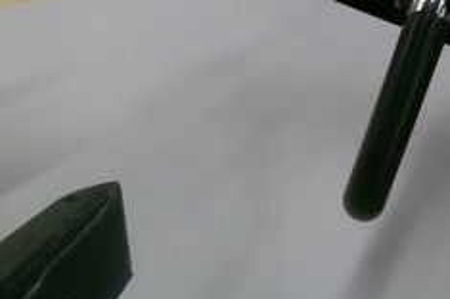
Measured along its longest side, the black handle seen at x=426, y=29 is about 0.079 m.
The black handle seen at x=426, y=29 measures 0.016 m across.
